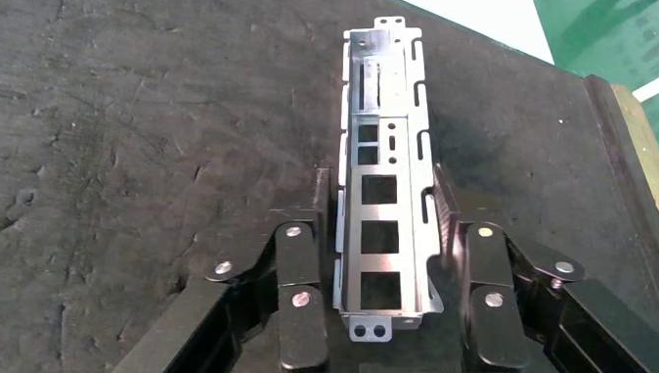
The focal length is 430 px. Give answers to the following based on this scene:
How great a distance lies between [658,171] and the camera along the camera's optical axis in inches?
12.07

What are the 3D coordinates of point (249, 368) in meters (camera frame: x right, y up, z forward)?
(-0.024, -0.056, 0.134)

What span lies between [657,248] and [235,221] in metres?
0.278

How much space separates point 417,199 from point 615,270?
0.176 m

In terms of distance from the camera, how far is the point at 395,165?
0.551ft

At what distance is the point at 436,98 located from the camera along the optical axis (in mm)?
231

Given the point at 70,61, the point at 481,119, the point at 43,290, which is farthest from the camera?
the point at 481,119

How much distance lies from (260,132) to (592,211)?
0.217m

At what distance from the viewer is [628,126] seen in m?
0.313

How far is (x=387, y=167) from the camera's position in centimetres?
16.8

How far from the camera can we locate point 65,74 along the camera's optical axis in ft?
0.475

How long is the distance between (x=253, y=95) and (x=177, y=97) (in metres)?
0.030

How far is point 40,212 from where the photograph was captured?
0.126 m

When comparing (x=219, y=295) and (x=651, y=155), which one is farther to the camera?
(x=651, y=155)

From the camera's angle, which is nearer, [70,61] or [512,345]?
[512,345]

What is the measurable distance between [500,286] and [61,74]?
0.149 meters

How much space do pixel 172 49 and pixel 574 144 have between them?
0.843ft

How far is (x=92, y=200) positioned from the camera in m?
0.133

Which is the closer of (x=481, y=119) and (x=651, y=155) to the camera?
(x=481, y=119)

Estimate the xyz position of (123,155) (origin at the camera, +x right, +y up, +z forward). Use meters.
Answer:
(-0.067, 0.010, 0.143)

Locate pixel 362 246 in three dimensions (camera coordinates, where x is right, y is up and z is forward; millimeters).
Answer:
(12, -22, 157)

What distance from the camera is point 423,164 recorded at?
0.159 metres

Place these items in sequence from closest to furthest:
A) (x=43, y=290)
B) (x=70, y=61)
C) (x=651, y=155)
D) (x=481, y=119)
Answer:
(x=43, y=290), (x=70, y=61), (x=481, y=119), (x=651, y=155)
